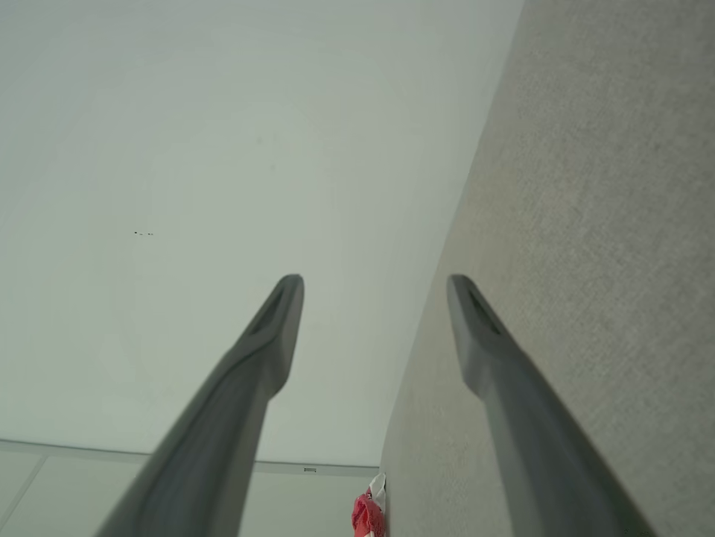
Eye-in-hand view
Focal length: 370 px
If you measured from the camera, would the spot at pixel (359, 199) or the spot at pixel (21, 470) be closer?
The spot at pixel (359, 199)

Estimate depth: the spot at pixel (474, 207).
36.0 centimetres

Between the spot at pixel (496, 302) and the spot at pixel (622, 170), which is at greater depth?
The spot at pixel (496, 302)

What's the spatial distance between the spot at pixel (21, 470) and the spot at pixel (359, 199)?
128.6 centimetres

Compute the depth of the spot at pixel (620, 295) in camera coordinates.
16.6 centimetres

Distance of the spot at pixel (364, 80) from the lens?
54.6 centimetres

Report the point-to-point distance between the spot at pixel (496, 302) and the spot at pixel (620, 295).
11.9 centimetres

